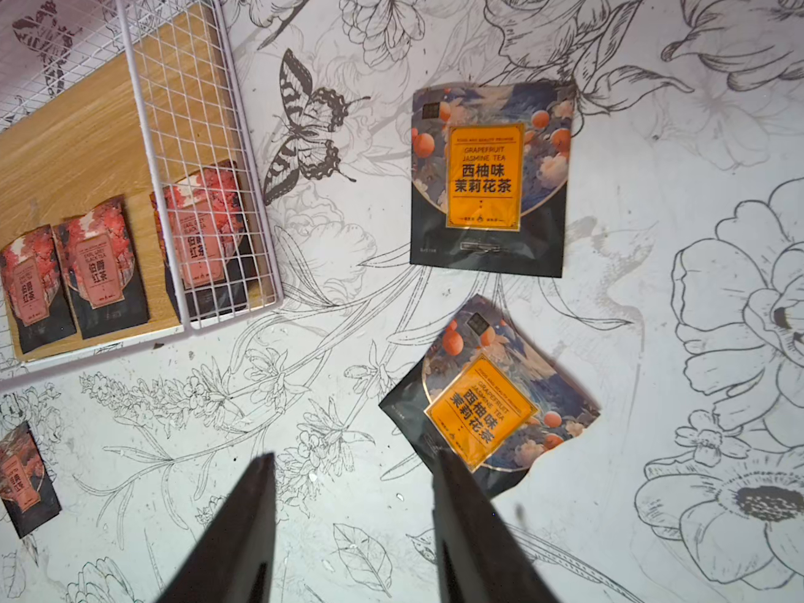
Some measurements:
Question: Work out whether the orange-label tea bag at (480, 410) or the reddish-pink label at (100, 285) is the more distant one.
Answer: The more distant is the reddish-pink label.

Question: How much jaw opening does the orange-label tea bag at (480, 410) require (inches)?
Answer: About 1.9 in, judging by the image.

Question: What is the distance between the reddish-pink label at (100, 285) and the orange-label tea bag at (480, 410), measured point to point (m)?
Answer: That's roughly 0.287 m.

